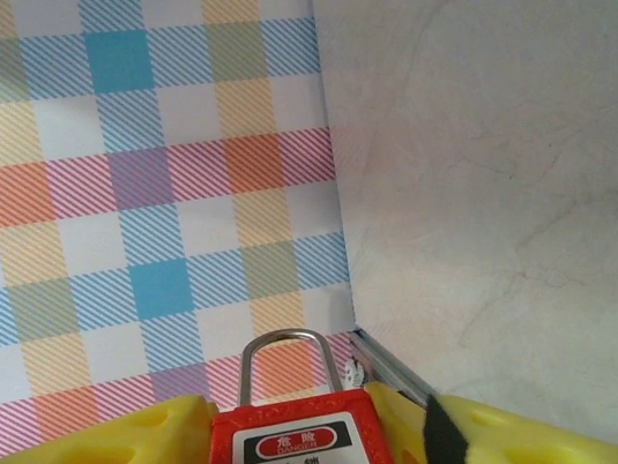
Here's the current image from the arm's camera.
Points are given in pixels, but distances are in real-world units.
The direct distance between the point at column 142, row 308 and the point at column 388, row 119 works out to 47 cm.
The distance from the point at column 441, row 346 to the point at column 247, row 438 is 38 cm.
The distance from the camera to the point at column 388, row 119 is 48 cm.
